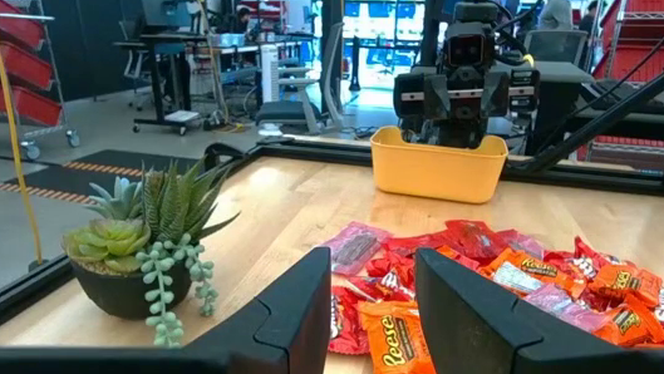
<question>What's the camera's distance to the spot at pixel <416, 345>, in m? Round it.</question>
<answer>0.29 m</answer>
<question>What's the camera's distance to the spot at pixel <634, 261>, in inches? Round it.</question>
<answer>18 in</answer>
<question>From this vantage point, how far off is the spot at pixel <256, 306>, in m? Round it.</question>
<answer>0.07 m</answer>
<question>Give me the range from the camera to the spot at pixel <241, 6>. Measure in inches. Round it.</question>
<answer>158 in</answer>
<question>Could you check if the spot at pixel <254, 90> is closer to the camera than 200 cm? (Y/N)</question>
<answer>N</answer>
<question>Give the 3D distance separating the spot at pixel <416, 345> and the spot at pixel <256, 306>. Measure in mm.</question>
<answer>255 mm</answer>
